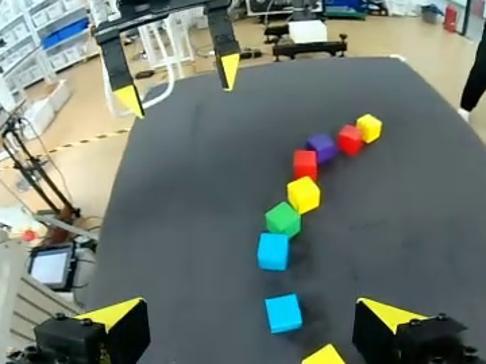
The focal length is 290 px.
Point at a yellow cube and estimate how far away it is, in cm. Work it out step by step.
Location: (304, 196)
Endpoints: (296, 179), (311, 210)
Apparent span = sqrt((311 - 296)^2 + (210 - 179)^2) = 34 px
True span: about 4.2 cm
Depth = focal length * true span / apparent span = 290 * 4.2 / 34 = 35.8 cm
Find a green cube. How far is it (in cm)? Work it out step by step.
Location: (284, 220)
Endpoints: (270, 209), (295, 234)
Apparent span = sqrt((295 - 270)^2 + (234 - 209)^2) = 35 px
True span: about 4.1 cm
Depth = focal length * true span / apparent span = 290 * 4.1 / 35 = 34.0 cm
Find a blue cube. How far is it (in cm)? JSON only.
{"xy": [284, 310], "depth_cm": 25.8}
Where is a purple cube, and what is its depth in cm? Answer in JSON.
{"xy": [323, 144], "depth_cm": 39.7}
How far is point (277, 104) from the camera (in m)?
0.526
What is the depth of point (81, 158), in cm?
177.7
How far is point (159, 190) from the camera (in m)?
0.414
